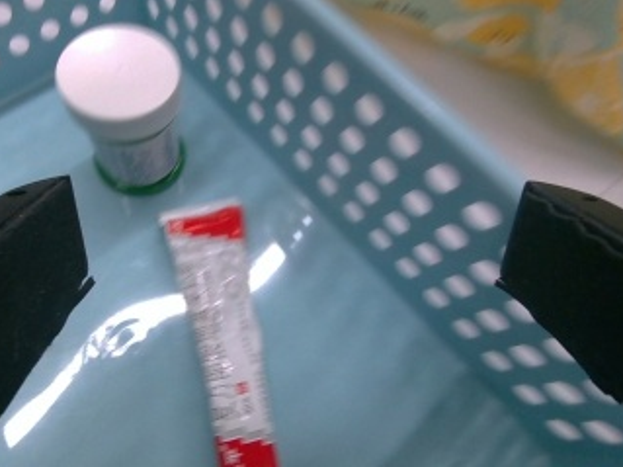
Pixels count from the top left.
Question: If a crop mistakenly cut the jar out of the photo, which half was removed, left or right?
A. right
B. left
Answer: B.

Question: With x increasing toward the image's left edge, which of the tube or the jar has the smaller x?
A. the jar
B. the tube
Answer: B.

